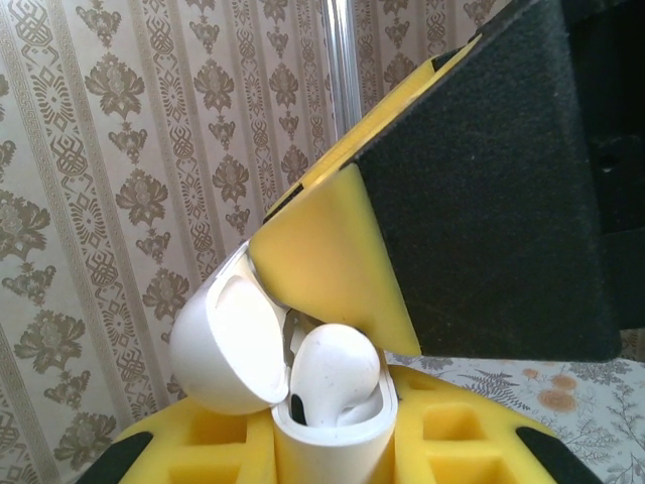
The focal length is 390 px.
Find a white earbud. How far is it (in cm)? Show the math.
Location: (337, 363)
Edges: (291, 375), (379, 375)
Apparent size = 379 - 291 = 88 px
Physical size ~ 1.5 cm
Distance = focal length * physical size / apparent size = 390 * 1.5 / 88 = 6.6 cm
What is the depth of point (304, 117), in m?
0.713
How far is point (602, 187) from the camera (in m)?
0.062
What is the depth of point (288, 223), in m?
0.070
